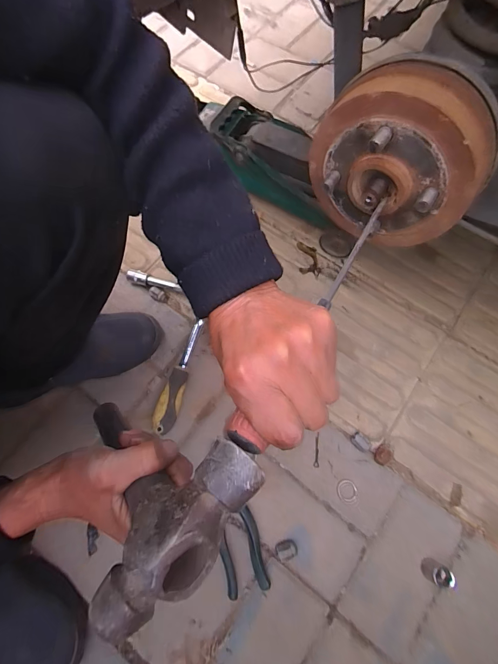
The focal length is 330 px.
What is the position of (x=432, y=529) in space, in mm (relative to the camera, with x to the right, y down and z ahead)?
(267, 288, 480)

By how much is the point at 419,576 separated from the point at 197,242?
0.54 m

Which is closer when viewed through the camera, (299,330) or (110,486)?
(299,330)

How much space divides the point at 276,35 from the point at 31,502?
1130 mm

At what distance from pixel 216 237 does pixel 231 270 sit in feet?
0.08

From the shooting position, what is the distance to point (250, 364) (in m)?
0.19

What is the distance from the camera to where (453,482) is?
49.5cm

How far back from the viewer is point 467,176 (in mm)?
289

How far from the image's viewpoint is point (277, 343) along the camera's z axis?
0.633 ft

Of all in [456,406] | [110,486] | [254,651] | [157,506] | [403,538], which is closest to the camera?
[157,506]

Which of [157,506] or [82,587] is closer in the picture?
[157,506]

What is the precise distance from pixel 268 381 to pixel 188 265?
10.2cm

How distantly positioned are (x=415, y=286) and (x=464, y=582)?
0.46 m

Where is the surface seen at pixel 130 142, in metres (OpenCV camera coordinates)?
(-0.079, -0.127, 0.221)

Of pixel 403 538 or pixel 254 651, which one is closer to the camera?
pixel 254 651

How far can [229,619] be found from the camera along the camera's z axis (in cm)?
44.2

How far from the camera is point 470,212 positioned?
17.24 inches

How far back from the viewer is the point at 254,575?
0.46 metres

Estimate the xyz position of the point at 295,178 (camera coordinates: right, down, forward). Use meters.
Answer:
(0.082, -0.267, 0.574)

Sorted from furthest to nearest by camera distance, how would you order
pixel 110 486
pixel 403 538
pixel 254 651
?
pixel 403 538
pixel 254 651
pixel 110 486

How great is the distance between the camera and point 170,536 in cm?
16.6

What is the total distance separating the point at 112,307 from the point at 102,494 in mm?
424

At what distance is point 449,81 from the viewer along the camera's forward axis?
26.7 centimetres
